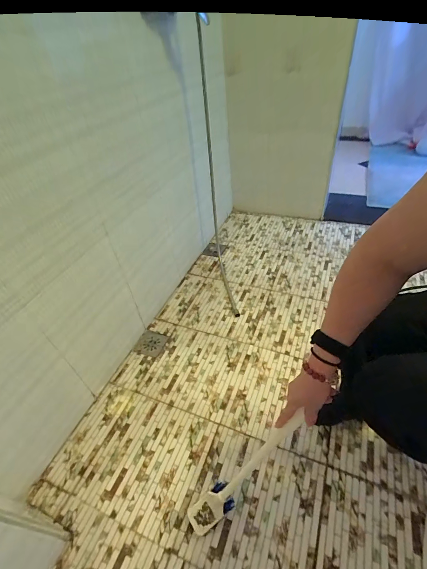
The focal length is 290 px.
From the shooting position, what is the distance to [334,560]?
0.629 metres

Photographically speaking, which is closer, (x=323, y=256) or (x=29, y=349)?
(x=29, y=349)

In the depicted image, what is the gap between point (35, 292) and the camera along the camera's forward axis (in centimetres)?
67.1

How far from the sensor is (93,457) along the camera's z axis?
82.7 cm

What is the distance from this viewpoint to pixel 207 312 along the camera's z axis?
1183 millimetres

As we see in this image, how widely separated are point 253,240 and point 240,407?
2.914 ft

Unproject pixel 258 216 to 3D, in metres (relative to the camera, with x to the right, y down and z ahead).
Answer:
(0.257, -0.390, 1.650)

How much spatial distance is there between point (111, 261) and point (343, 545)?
934 mm

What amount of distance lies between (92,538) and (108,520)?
0.144 ft

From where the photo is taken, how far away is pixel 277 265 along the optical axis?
1359mm

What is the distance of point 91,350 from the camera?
0.913 m

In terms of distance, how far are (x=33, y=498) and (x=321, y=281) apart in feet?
3.990

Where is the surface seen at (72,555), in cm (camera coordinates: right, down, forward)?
(-33.0, 63.5, 67.4)

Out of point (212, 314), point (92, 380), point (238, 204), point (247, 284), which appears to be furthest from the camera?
point (238, 204)

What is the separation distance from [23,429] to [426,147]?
2968 millimetres

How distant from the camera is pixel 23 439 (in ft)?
2.444

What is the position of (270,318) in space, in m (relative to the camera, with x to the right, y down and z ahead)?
(0.227, 0.133, 1.138)

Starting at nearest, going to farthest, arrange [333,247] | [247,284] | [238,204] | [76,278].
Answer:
[76,278]
[247,284]
[333,247]
[238,204]

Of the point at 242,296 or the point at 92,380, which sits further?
the point at 242,296

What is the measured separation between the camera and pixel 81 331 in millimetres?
858

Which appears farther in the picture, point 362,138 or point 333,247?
point 362,138

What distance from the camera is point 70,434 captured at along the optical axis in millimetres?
883

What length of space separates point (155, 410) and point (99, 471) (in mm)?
209
